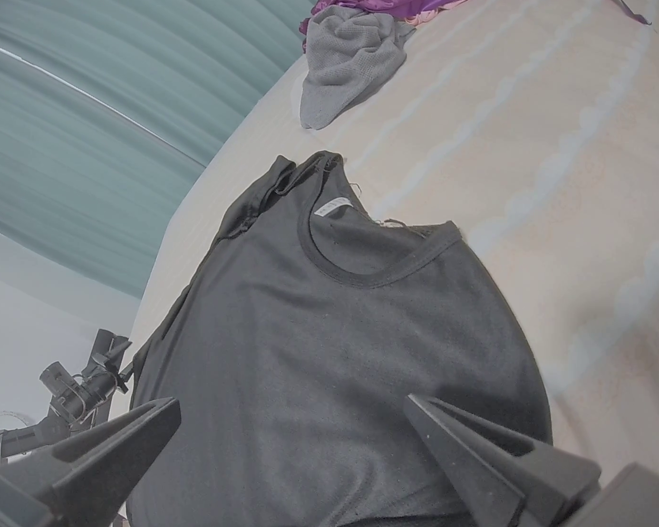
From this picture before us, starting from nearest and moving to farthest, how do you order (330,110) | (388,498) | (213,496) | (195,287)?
(388,498), (213,496), (330,110), (195,287)

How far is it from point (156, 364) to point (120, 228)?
185.1cm

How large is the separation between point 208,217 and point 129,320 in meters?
2.20

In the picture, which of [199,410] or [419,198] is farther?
[199,410]

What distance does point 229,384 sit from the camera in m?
0.21

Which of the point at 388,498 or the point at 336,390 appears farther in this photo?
the point at 336,390

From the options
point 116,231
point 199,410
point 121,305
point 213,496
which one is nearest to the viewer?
point 213,496

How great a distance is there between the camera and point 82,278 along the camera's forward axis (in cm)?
163.1

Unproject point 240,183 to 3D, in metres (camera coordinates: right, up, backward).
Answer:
(-0.186, 0.176, -0.496)

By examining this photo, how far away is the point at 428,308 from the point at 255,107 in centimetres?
125.3

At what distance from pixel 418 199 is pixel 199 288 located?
0.35m

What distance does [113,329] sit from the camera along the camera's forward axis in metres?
1.70

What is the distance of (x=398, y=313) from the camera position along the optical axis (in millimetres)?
142

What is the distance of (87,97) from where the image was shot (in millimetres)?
872

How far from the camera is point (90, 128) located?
3.272 feet

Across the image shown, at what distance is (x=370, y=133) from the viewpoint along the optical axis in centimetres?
25.0

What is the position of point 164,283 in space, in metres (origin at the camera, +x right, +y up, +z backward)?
(-0.478, -0.056, -0.617)

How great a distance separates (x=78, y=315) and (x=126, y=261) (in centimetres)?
69.4

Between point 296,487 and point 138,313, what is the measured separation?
995 millimetres

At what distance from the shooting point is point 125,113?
1.05m

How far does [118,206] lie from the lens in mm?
1415

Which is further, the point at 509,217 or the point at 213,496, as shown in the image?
the point at 213,496

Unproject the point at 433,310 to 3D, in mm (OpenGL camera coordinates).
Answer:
(57, -25, -130)
